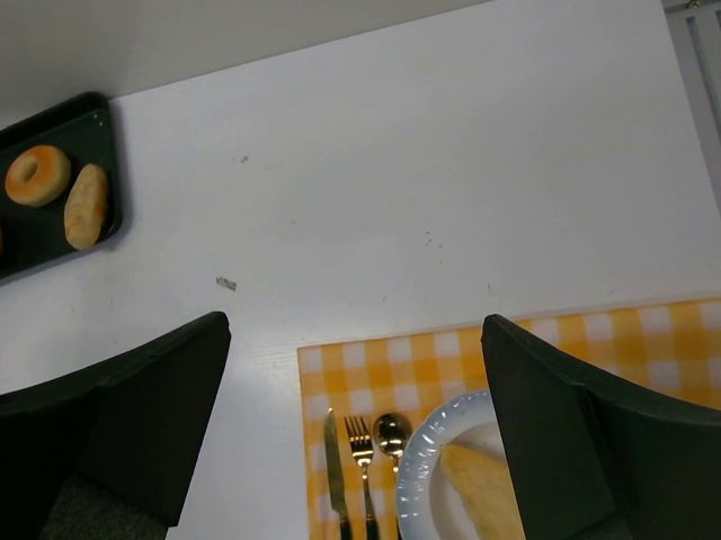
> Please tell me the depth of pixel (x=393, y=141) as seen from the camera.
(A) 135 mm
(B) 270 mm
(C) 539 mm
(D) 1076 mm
(C)
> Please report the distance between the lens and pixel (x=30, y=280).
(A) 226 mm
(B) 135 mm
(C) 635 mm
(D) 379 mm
(C)
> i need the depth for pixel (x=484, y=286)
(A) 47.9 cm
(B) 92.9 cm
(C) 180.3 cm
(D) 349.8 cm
(A)
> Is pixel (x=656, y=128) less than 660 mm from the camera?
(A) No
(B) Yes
(B)
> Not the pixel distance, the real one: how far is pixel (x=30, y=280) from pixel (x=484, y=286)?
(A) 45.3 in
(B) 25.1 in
(B)
